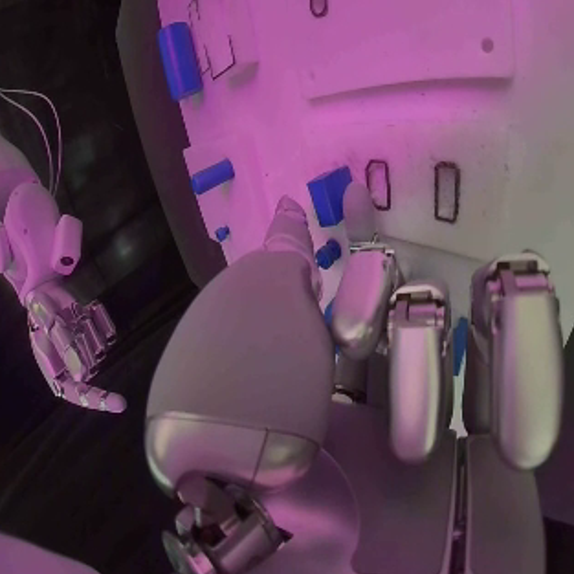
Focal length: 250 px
the spot at pixel 114,257 distance to camera	0.82 meters
the spot at pixel 198,50 → the spot at pixel 140,497 length	0.77 meters
the spot at pixel 255,143 camera depth	0.19 meters
estimated depth of the spot at pixel 351,112	0.12 meters
the spot at pixel 428,55 z distance from camera	0.08 meters
lens-to-spot at pixel 415,266 distance	0.14 meters
closer to camera (the spot at pixel 140,497 vs the spot at pixel 198,50)	the spot at pixel 198,50
true distance the spot at pixel 114,257 to the spot at pixel 351,112	0.98 meters
